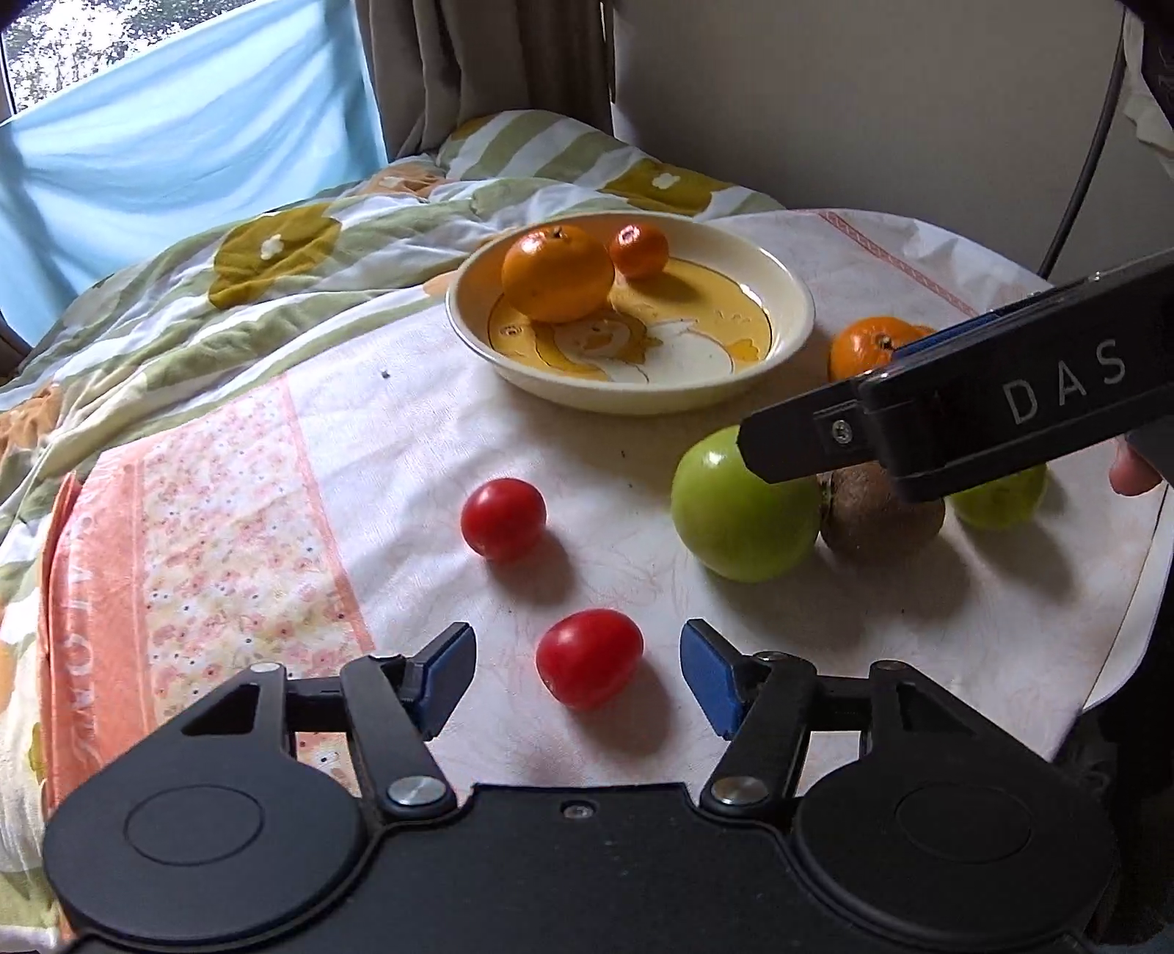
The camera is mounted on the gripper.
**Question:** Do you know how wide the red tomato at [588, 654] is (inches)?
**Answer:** 1.3 inches

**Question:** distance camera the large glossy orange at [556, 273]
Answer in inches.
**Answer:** 10.5 inches

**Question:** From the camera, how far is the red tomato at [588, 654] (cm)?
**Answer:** 14.7 centimeters

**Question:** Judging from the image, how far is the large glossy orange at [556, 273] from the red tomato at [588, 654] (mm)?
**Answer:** 203 millimeters

